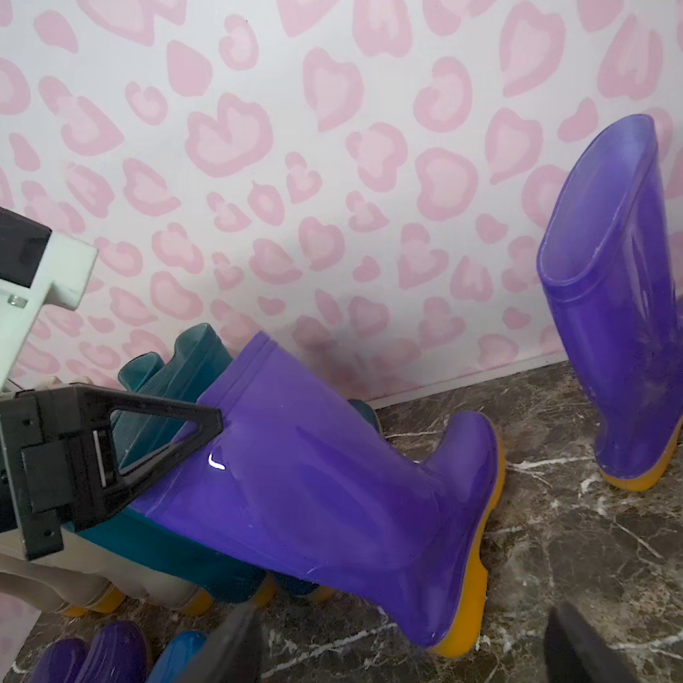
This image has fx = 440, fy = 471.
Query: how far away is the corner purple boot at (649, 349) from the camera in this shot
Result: 34 centimeters
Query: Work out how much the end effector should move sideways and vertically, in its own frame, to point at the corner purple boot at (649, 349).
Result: right: 19 centimeters; down: 5 centimeters
